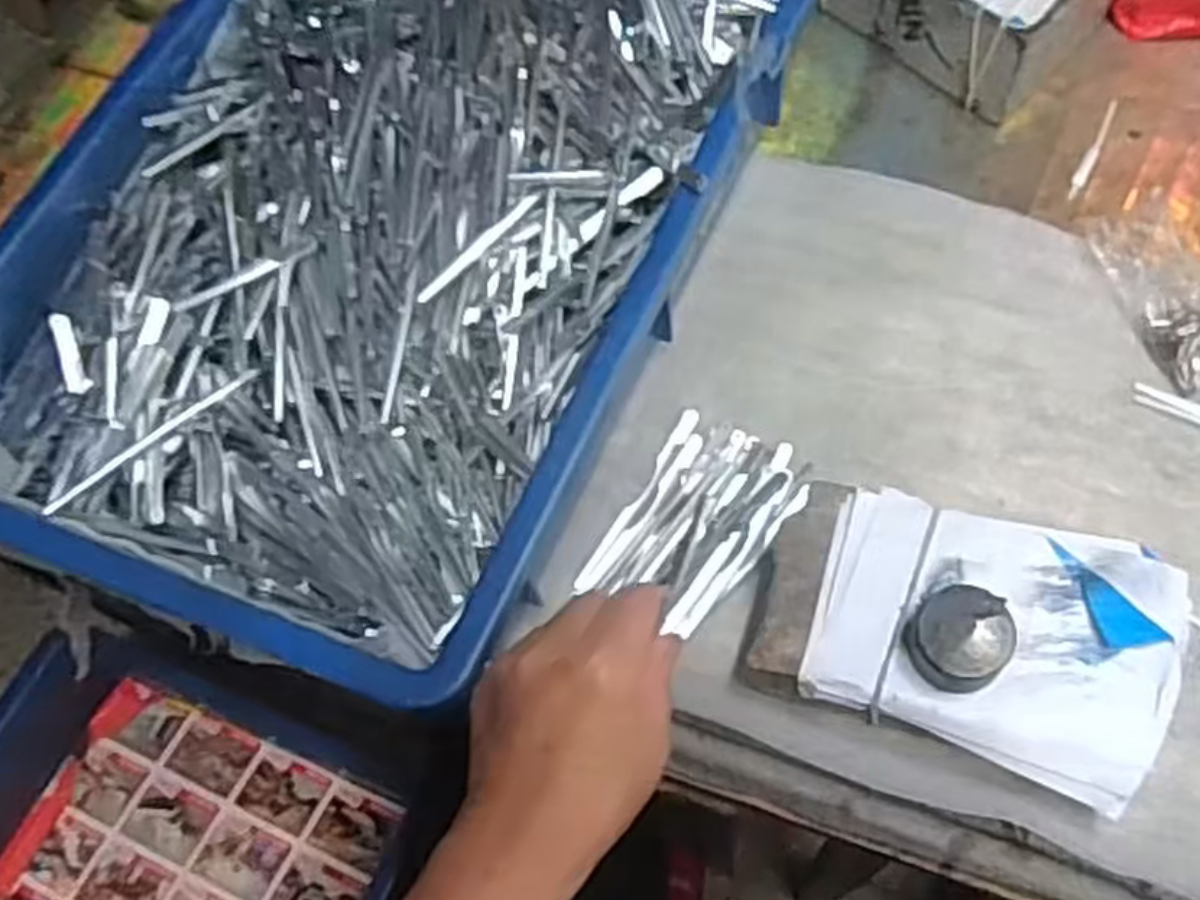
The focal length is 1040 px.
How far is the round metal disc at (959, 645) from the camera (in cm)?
41.3
